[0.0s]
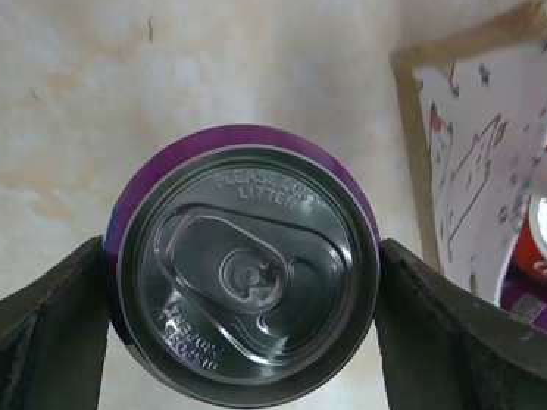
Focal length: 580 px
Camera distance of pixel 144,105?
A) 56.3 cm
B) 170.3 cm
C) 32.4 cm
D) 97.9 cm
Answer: C
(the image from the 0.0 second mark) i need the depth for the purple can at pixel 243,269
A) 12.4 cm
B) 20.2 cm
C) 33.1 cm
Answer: A
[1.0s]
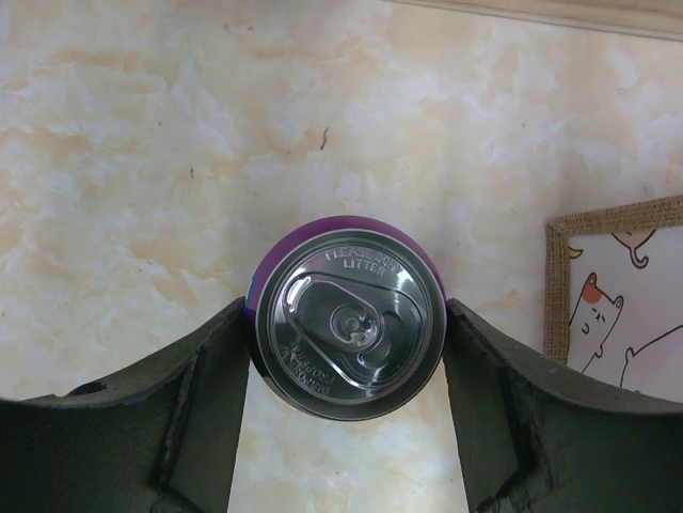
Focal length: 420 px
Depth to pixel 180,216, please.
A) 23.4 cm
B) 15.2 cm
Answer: A
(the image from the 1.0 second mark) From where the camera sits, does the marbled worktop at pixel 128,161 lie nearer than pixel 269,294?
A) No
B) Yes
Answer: A
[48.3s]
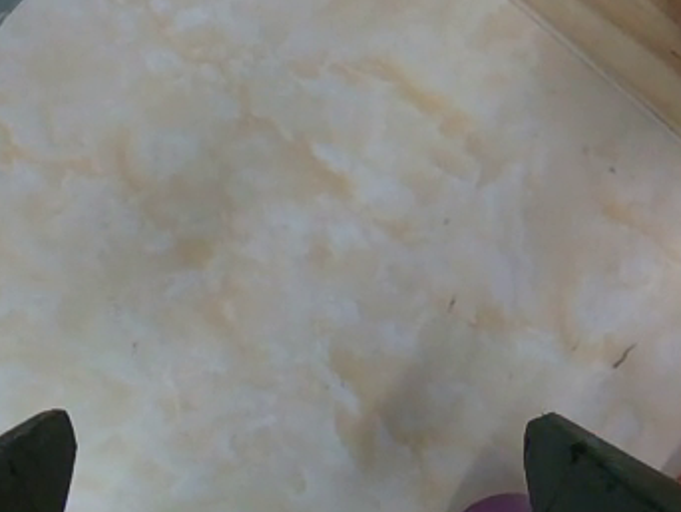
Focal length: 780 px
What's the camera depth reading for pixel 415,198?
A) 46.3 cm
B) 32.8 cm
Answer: B
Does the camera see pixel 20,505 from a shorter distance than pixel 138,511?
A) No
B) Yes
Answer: B
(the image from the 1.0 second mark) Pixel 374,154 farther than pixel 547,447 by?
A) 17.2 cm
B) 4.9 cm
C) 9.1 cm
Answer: A
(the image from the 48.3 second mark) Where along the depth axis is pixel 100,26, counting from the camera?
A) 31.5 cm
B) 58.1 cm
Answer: A
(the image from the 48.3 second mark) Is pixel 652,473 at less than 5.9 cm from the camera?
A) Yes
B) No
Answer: B
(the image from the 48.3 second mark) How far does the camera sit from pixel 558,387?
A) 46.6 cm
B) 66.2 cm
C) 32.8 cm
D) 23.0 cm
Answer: C
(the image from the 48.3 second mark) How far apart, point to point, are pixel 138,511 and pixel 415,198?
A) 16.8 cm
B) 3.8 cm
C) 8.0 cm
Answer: A
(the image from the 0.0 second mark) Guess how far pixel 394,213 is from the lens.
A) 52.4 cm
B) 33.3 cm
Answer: B
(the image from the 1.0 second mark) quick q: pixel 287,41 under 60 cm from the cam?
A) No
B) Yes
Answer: B
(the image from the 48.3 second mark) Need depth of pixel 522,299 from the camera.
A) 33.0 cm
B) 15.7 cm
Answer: A
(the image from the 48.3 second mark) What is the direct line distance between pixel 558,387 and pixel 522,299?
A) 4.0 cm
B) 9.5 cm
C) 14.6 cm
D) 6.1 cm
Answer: A
